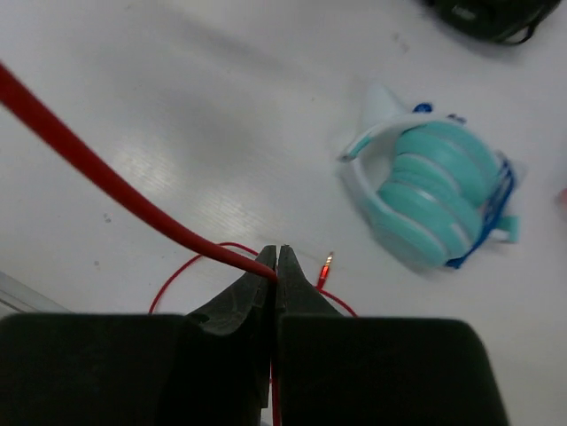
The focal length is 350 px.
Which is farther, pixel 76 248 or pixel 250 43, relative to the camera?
pixel 250 43

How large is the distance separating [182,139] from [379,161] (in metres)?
0.188

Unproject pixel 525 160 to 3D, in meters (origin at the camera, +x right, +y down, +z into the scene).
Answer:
(0.239, -0.051, 0.351)

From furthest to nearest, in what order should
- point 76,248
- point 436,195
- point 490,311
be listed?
point 490,311
point 76,248
point 436,195

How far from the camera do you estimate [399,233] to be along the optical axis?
268 mm

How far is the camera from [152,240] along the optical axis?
31.0 cm

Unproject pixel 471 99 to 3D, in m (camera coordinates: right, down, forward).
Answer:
(0.186, -0.114, 0.356)

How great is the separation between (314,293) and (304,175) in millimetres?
242

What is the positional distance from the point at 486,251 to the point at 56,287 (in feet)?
1.295

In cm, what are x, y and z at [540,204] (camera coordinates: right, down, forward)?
(25.0, -0.6, 34.4)

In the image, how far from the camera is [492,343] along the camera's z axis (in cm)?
32.0

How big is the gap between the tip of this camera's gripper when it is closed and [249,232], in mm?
172

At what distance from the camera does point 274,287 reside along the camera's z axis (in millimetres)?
101

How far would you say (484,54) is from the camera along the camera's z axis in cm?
36.5

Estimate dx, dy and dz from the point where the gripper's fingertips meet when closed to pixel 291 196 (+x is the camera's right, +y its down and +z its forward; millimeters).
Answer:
(6, -32, 177)

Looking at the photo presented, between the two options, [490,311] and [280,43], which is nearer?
[490,311]

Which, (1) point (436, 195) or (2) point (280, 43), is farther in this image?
(2) point (280, 43)

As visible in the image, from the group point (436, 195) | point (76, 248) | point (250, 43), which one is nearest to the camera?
point (436, 195)

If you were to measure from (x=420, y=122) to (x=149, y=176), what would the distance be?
242 mm

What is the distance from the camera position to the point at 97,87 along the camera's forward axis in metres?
0.327

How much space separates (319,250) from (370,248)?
1.91 inches

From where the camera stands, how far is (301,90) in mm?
343

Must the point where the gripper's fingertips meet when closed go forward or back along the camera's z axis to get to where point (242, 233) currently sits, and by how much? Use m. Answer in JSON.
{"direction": "forward", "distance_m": 0.168}

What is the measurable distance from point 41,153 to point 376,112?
0.991ft

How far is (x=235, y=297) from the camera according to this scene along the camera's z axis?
9.0 centimetres

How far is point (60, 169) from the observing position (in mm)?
313

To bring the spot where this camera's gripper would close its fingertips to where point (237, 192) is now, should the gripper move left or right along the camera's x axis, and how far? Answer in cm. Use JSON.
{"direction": "left", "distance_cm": 4.4}
